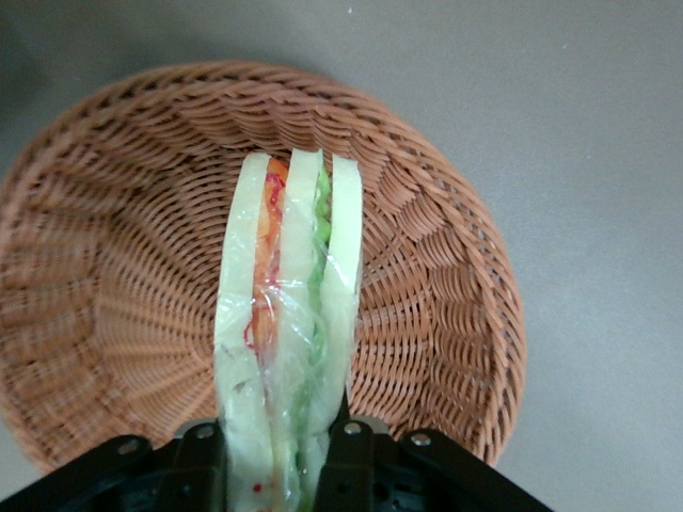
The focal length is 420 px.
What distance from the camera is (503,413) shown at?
20.9 centimetres

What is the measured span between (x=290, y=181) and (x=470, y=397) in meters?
0.158

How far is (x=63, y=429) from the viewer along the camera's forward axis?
25.2cm

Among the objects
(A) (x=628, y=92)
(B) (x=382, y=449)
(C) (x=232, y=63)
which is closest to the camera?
(B) (x=382, y=449)

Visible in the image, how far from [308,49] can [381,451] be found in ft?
0.681

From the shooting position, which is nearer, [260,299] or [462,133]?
[260,299]

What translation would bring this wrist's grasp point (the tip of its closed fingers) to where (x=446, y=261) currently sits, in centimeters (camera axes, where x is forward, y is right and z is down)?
(5.3, 6.6, -5.2)

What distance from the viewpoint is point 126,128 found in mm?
202

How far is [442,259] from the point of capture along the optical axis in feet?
0.716

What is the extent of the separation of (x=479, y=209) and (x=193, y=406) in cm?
21.7

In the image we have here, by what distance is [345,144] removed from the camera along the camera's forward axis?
0.203m

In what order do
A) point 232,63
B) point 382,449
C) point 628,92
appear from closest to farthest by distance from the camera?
point 382,449 < point 232,63 < point 628,92

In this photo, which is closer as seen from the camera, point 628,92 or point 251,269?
point 251,269

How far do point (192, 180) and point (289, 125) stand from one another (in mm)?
74

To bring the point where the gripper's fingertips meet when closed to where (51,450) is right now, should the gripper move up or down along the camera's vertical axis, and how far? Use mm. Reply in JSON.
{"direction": "down", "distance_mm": 61}

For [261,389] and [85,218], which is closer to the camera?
[261,389]

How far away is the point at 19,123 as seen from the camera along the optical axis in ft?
0.829

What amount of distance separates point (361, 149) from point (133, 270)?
159mm

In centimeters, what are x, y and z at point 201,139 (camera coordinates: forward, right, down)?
(22.2, -7.7, -6.6)

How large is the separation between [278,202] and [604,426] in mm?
262

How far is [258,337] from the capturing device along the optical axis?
12.1cm

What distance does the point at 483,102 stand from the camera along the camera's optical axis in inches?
8.95

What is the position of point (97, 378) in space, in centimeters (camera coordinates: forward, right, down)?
(26.5, -15.9, 7.5)

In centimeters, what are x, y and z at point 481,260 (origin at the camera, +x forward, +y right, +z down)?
(19.5, 6.5, 0.0)

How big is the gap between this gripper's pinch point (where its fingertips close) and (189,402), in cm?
14.5

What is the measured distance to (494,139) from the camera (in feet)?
0.758

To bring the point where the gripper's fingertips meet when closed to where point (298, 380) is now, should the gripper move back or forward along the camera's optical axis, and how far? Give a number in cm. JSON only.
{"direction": "back", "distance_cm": 4.3}
